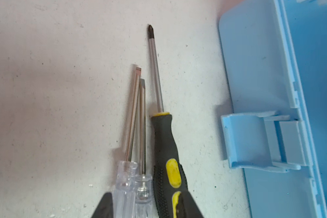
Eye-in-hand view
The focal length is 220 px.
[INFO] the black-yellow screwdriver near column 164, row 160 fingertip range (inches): 3
